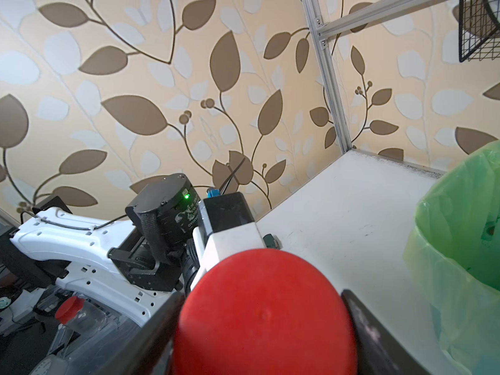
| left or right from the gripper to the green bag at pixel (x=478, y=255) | right |
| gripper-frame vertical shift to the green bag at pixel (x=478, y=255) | down by 14 centimeters |
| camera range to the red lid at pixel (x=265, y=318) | 8 centimeters |
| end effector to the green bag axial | 17 centimeters |
